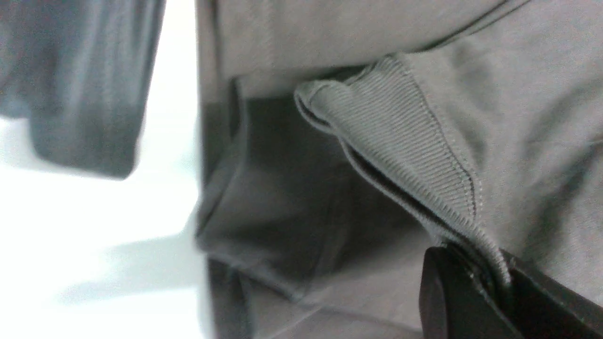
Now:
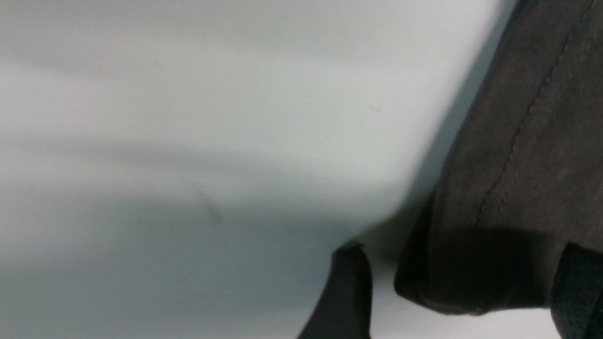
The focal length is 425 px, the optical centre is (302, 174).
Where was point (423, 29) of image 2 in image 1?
out of view
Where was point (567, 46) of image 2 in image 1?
out of view
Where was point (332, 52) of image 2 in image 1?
out of view
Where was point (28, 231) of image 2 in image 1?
out of view
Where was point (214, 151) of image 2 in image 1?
out of view
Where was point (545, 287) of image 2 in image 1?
on the gripper
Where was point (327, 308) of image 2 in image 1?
on the gripper
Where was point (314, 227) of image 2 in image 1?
out of view
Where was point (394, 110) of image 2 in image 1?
out of view
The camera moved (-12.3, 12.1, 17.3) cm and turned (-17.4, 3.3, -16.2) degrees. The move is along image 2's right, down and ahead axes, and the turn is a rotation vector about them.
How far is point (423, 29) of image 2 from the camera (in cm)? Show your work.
In image 1: out of view, so can't triangulate
Depth by eye: about 8.2 cm
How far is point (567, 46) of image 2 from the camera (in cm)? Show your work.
In image 1: out of view, so can't triangulate
Depth by eye: about 8.9 cm
